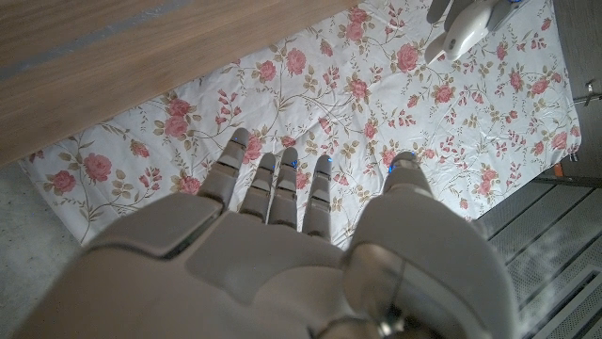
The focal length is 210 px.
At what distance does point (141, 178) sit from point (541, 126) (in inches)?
55.89

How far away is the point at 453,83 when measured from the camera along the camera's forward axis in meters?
0.736

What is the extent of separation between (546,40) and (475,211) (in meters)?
0.630

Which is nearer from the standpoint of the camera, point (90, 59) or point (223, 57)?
point (90, 59)

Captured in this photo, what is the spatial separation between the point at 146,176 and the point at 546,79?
4.634 ft

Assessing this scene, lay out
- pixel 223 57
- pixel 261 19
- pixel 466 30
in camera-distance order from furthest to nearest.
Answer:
pixel 223 57, pixel 261 19, pixel 466 30

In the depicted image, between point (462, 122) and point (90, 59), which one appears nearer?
point (90, 59)

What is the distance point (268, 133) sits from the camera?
63.2cm

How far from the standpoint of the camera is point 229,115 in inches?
23.57

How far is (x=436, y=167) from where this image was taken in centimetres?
76.5

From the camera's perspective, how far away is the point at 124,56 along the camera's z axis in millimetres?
349

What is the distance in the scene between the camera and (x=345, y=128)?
679 millimetres

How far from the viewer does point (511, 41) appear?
2.508 ft

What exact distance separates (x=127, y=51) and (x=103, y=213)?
0.425 metres

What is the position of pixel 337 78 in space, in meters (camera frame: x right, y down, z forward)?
(0.101, -0.281, 0.648)

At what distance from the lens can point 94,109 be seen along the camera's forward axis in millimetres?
445

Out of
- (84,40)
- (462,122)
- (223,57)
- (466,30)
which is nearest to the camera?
(466,30)

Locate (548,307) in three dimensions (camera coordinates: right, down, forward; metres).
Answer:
(1.223, 0.604, 1.049)

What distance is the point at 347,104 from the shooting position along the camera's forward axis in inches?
26.23

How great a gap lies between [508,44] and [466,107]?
0.268 metres

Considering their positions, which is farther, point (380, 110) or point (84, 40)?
point (380, 110)

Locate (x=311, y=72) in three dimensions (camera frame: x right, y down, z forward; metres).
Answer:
(0.021, -0.289, 0.632)

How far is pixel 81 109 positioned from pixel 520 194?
8.288 ft
